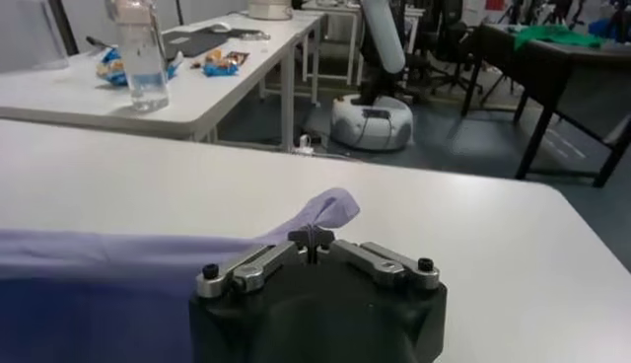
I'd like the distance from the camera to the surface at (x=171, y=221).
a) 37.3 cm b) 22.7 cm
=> a
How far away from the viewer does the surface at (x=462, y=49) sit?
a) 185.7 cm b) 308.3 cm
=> b
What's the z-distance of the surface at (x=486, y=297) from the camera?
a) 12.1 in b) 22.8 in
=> a
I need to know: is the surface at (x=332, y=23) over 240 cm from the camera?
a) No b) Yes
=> b
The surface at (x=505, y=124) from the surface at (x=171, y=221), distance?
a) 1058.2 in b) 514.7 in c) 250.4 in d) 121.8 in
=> d
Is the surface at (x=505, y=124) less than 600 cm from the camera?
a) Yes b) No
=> a
